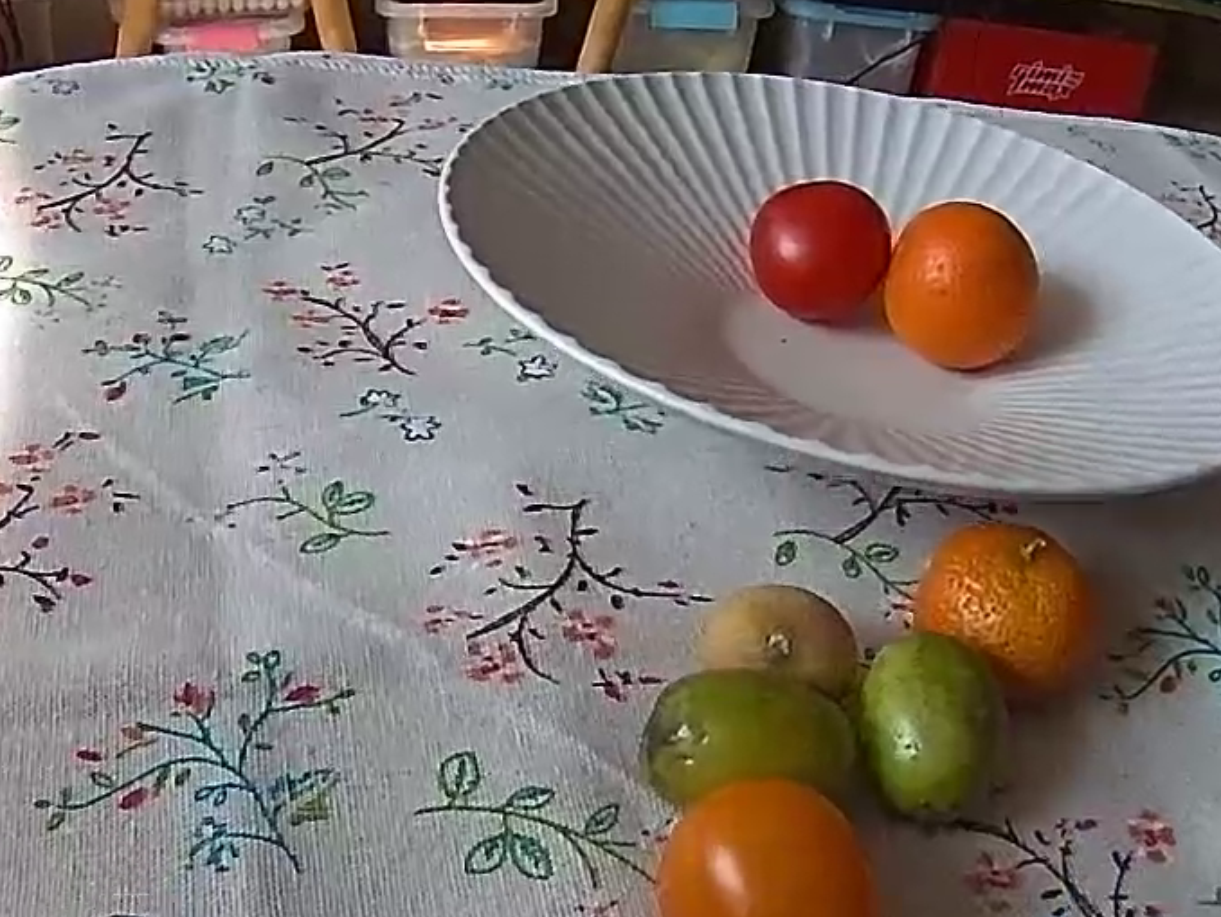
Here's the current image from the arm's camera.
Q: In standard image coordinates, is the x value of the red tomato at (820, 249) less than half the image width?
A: No
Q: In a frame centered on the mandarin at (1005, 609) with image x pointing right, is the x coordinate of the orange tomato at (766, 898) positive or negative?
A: Negative
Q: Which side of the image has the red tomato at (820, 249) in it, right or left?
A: Right
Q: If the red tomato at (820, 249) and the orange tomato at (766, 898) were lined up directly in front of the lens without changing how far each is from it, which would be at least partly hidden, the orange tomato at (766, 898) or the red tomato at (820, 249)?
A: The red tomato
